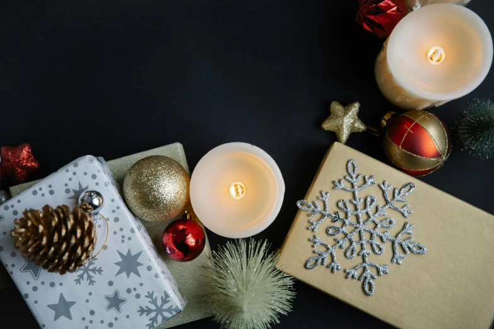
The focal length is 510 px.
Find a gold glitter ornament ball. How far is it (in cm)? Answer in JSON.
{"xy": [156, 188], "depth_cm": 41.6}
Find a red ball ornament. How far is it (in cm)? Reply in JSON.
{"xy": [417, 142], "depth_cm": 44.9}
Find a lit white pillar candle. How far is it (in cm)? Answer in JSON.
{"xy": [237, 190], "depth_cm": 43.2}
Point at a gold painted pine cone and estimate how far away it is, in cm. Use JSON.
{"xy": [55, 237], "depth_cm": 38.4}
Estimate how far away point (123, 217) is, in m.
0.415
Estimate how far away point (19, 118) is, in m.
0.491
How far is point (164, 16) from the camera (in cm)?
50.1
